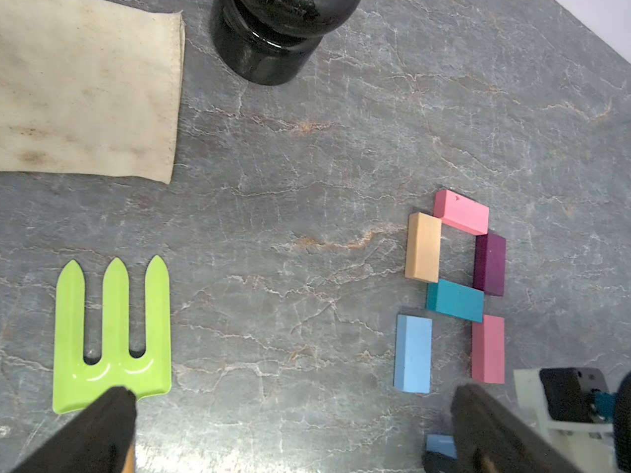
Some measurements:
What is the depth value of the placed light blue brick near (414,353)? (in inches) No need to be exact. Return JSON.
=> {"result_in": 12}
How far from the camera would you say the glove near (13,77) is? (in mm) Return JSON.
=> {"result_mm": 197}
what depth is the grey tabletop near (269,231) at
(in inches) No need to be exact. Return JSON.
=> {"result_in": 11}
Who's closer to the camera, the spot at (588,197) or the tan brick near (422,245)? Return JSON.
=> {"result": "tan brick near (422,245)"}
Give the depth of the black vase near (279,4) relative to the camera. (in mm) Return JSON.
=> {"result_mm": 202}
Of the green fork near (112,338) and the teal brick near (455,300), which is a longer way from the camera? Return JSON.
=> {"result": "teal brick"}
